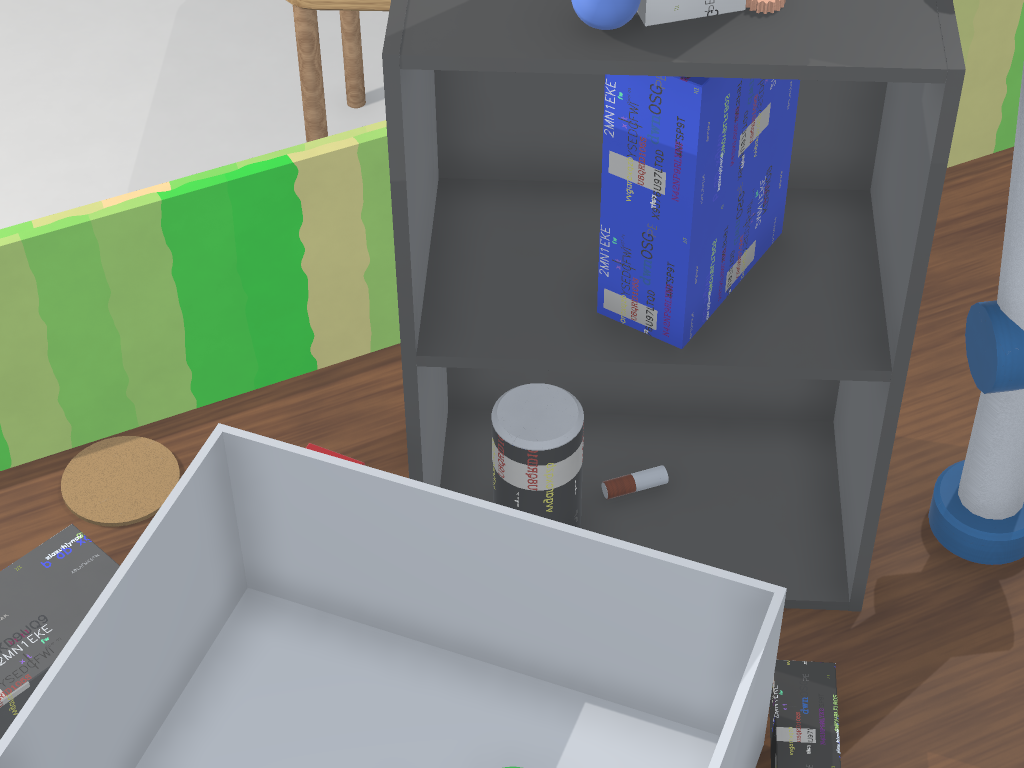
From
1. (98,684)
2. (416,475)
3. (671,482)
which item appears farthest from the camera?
(671,482)

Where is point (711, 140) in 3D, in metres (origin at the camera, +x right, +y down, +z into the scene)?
(0.119, -0.145, 1.166)

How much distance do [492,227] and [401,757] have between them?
1.215 feet

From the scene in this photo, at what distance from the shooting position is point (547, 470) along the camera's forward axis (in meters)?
1.39

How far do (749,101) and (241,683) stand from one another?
544mm

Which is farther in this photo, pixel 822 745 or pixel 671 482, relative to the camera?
pixel 671 482

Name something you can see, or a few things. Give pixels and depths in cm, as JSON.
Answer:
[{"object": "box", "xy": [688, 194], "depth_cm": 117.9}, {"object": "coaster", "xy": [119, 480], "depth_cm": 151.7}]

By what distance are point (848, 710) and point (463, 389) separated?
398 mm

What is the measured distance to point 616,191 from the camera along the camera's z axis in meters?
1.21

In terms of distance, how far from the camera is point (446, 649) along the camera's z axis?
55.11 inches

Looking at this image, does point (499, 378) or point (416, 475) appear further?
point (499, 378)

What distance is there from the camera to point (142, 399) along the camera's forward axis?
1682mm

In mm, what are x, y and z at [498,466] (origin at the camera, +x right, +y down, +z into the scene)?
(-10, 59, 1404)

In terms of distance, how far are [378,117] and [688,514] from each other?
1509 millimetres

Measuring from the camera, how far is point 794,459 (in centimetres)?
152.1

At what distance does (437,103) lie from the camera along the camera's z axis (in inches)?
53.11

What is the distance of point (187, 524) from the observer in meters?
1.31

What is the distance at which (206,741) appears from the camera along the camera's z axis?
134.6 cm
